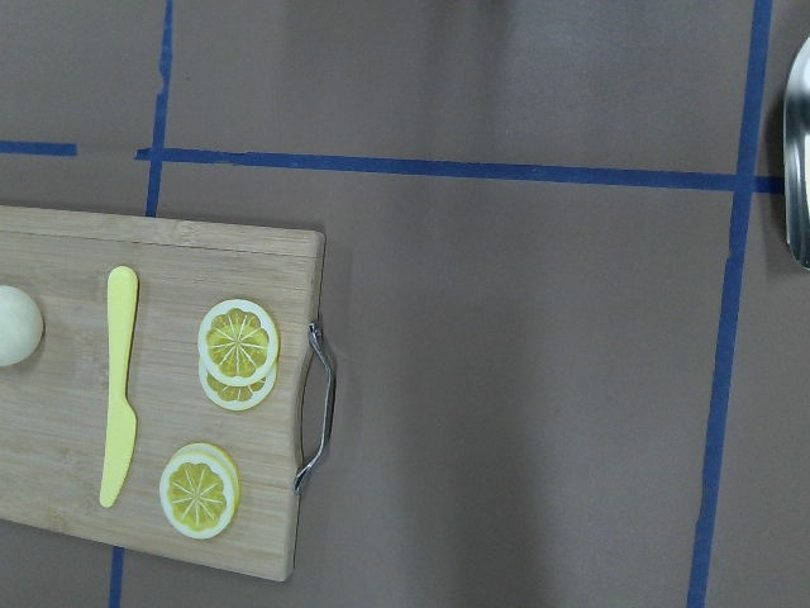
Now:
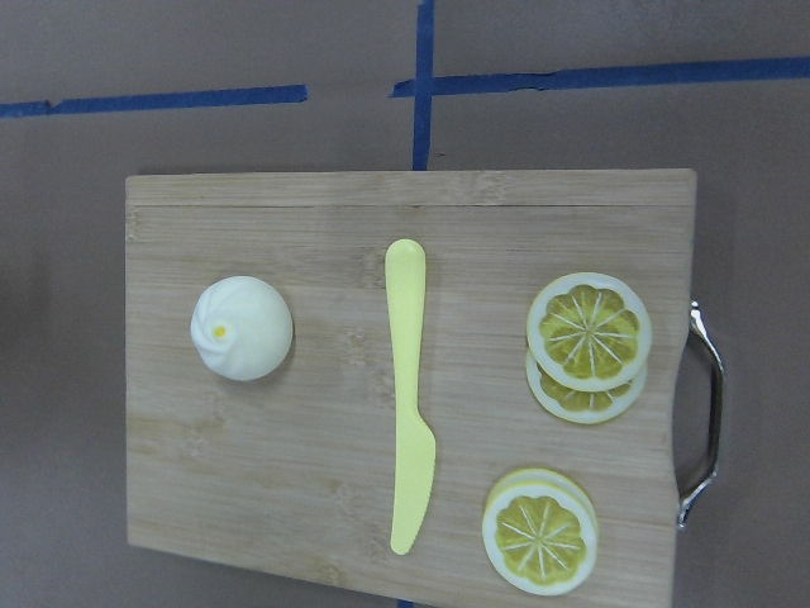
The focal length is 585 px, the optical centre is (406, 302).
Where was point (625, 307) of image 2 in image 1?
[261, 326]
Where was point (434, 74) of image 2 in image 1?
[165, 145]
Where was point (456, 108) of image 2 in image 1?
[177, 172]
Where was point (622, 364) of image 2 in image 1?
[256, 367]
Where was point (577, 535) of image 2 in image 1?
[221, 493]
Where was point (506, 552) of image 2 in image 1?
[175, 505]
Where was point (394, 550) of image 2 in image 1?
[101, 504]
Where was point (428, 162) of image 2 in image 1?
[157, 210]
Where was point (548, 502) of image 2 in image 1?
[204, 467]
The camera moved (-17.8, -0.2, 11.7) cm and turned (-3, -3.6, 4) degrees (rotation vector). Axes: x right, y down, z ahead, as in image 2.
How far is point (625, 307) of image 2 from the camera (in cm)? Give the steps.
In image 1: (261, 326)
Lens distortion: small
Corrected for the turn = (261, 326) rotated by (3, 3.6, -4) degrees = (301, 304)
Disparity in x = 301 - 625 = -324 px
Pixels from centre = 301 - 406 = -105 px
Depth = (focal length · move right - pixels from centre · move ahead) / disparity = (585 · (-17.8) - (-105) · 11.7) / (-324) = (-10413 - (-1228.5)) / (-324) = -9184.5 / (-324) = 28.3 cm
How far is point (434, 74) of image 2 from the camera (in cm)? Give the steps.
In image 1: (165, 145)
Lens distortion: small
Corrected for the turn = (165, 145) rotated by (3, 3.6, -4) degrees = (193, 132)
Disparity in x = 193 - 434 = -241 px
Pixels from centre = 193 - 406 = -213 px
Depth = (focal length · move right - pixels from centre · move ahead) / disparity = (585 · (-17.8) - (-213) · 11.7) / (-241) = (-10413 - (-2492.1)) / (-241) = -7920.9 / (-241) = 32.9 cm
